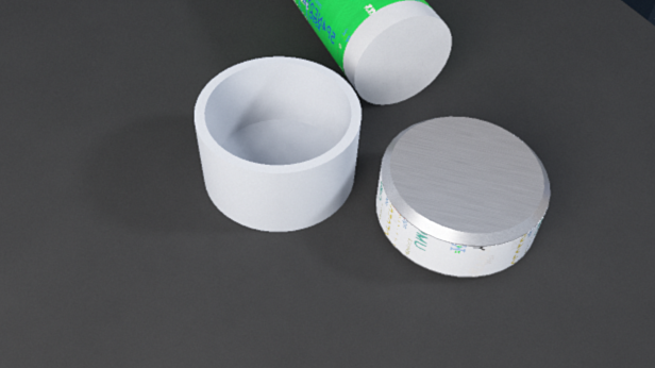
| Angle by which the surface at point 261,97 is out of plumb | 1° |
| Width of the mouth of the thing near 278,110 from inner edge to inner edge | 7.4 centimetres |
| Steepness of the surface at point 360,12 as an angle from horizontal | 37° |
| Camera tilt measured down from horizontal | 50° |
